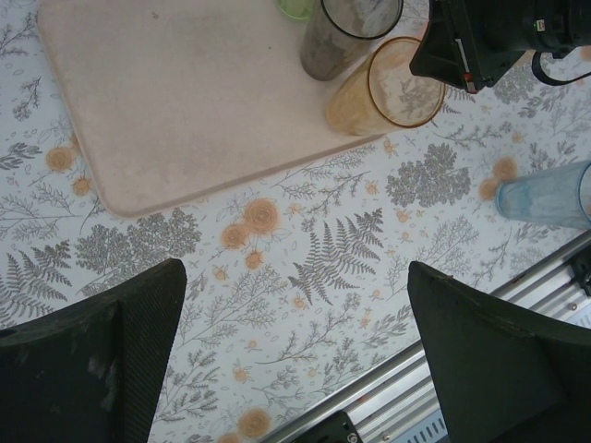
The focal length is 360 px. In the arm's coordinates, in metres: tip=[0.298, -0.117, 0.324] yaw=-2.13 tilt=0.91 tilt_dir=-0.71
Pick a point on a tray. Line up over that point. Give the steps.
Tray: at (185, 92)
Where the gripper would land: (251, 243)
Offset right in the image ≈ -0.081 m
Offset up in the image ≈ 0.185 m
Image right, in the arm's axes = (cos(yaw), sin(yaw)) = (cos(-2.13), sin(-2.13)) = (-0.531, -0.848)
Image up, in the arm's axes = (-sin(yaw), cos(yaw)) = (0.848, -0.531)
Move = offset right * image right + offset up * image up = -0.081 * (-0.531, -0.848) + 0.185 * (0.848, -0.531) = (0.200, -0.030) m
Target = tip + move = (0.298, -0.117) + (0.200, -0.030) = (0.498, -0.147) m
Length of the move = sqrt(0.200^2 + (-0.030)^2) = 0.202 m
Already lined up (within 0.02 m)? 0.202 >= 0.02, so no
